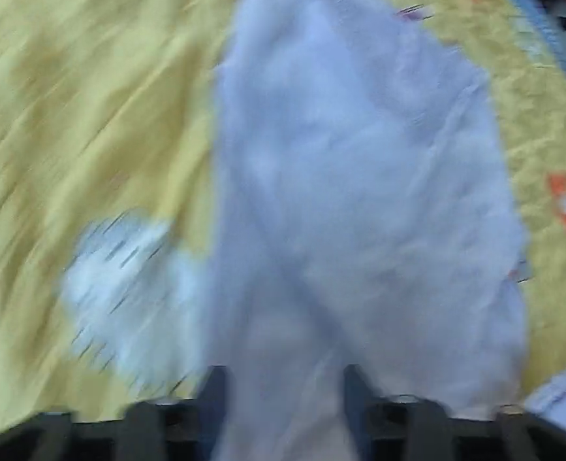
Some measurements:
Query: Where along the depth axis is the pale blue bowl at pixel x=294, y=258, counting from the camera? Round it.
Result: not in the image
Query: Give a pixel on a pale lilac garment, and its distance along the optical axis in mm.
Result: x=357, y=167, 284 millimeters
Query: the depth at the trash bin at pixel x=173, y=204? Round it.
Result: not in frame
